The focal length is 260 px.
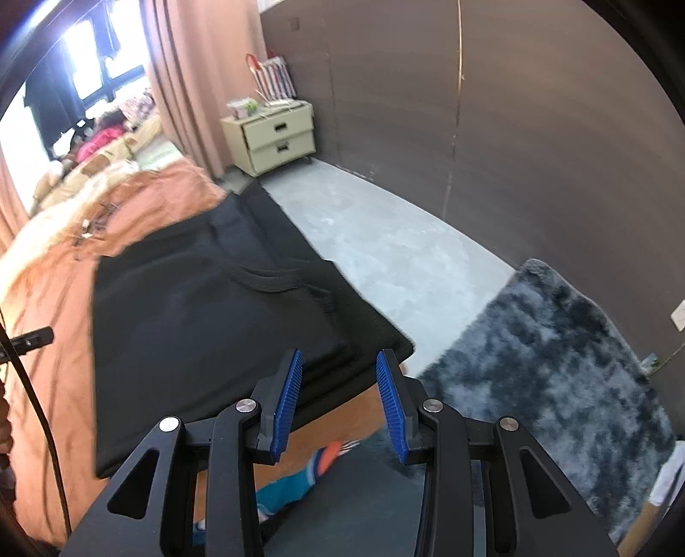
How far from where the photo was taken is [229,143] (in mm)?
1445

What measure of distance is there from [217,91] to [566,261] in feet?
6.618

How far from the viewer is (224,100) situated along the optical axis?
1278mm

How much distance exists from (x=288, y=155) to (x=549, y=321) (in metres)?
1.586

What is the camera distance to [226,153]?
1495 mm

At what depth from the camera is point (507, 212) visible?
96.0 centimetres

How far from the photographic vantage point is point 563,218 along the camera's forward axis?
749mm

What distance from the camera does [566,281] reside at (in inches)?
34.04

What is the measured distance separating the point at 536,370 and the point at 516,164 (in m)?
0.750

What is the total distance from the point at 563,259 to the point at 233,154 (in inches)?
73.12

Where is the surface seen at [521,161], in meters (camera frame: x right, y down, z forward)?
(0.687, -0.491, 0.784)

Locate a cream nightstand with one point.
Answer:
[274, 137]

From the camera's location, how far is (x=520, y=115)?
670mm

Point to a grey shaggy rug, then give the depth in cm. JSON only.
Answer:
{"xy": [552, 364], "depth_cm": 66.9}

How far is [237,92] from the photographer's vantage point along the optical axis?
50.75 inches

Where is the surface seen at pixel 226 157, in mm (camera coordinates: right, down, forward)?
(-726, -865, 1509)
